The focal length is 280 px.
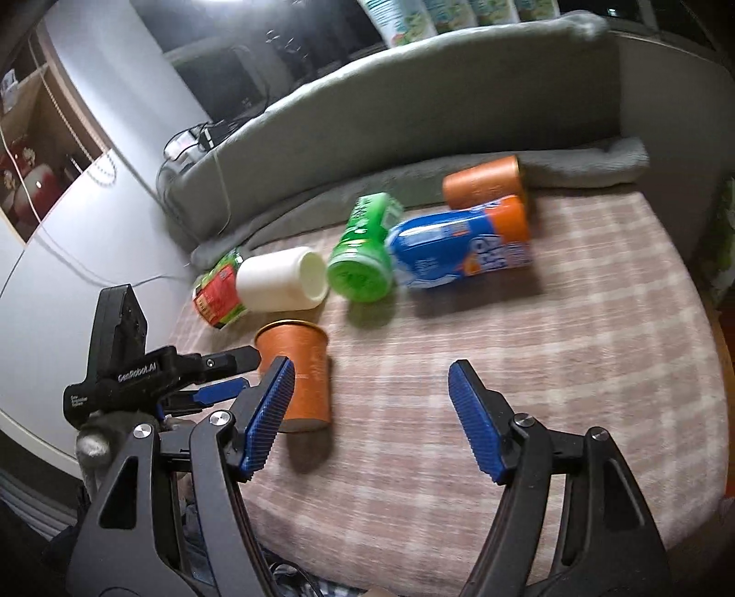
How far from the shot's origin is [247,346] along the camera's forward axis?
0.186 meters

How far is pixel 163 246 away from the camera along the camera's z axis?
0.531m

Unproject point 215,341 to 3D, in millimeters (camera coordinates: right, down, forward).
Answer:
(-228, 76, 373)

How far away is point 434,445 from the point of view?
0.585 feet

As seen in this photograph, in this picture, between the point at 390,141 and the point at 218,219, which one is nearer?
the point at 390,141

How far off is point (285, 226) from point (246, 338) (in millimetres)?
192

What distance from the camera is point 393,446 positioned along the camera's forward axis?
0.191m

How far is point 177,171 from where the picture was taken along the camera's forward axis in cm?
54.7

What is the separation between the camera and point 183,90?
523 mm

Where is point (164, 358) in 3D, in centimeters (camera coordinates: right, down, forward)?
(-11.7, 3.9, 12.9)

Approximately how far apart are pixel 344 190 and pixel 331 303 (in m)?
0.166

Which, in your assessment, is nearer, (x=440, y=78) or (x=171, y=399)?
(x=171, y=399)

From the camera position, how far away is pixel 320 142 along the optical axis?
1.151 feet

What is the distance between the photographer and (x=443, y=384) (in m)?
0.206

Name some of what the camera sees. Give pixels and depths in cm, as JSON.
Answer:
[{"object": "grey cushion", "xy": [413, 92], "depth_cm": 26.8}]

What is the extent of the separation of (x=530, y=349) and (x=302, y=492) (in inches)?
8.66

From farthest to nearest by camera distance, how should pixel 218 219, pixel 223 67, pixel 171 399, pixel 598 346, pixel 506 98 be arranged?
pixel 223 67, pixel 218 219, pixel 506 98, pixel 171 399, pixel 598 346

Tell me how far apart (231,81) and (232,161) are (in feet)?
2.462
